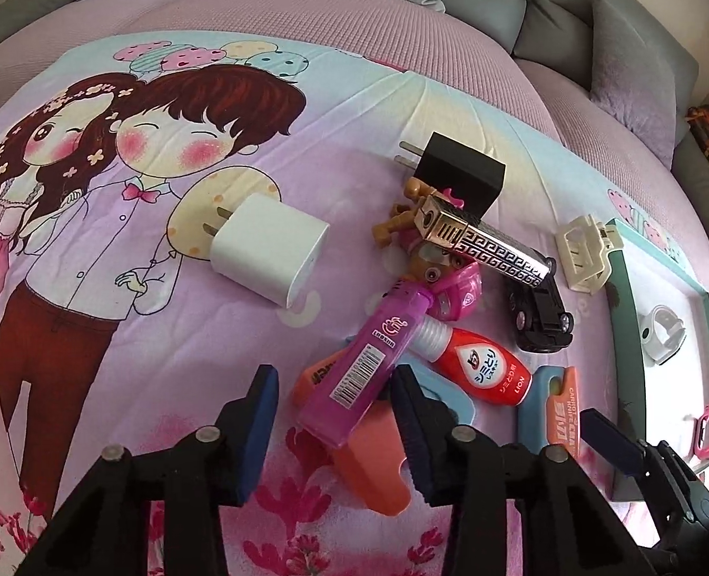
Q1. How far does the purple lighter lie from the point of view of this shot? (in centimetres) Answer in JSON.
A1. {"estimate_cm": 12.0}

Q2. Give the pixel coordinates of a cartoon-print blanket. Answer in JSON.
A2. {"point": [69, 244]}

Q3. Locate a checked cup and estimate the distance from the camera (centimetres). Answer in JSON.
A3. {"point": null, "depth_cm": null}

